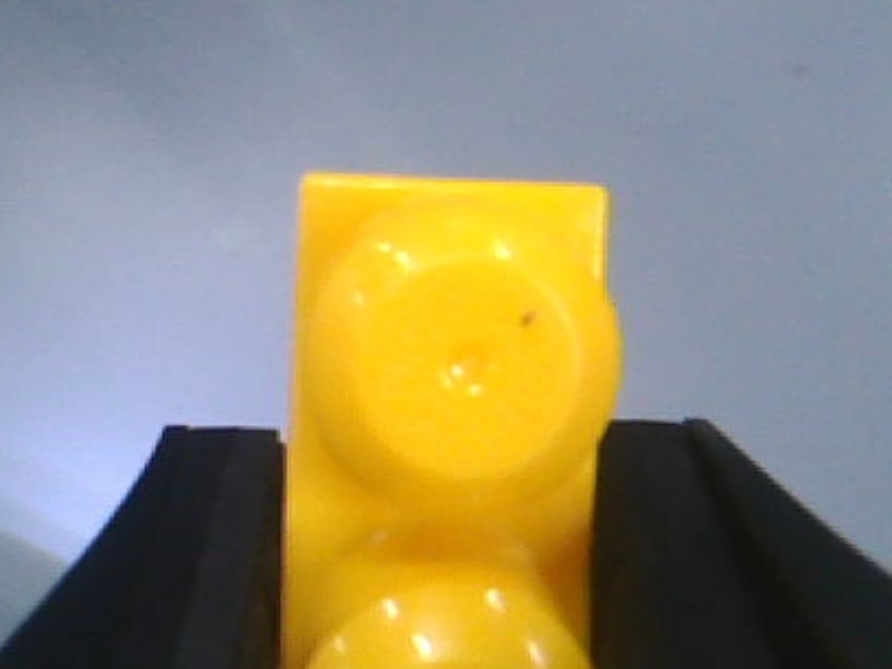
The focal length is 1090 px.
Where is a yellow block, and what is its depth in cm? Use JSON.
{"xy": [459, 349], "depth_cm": 9.5}
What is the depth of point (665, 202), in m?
1.194
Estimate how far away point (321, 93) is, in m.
1.184
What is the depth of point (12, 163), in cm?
111.3
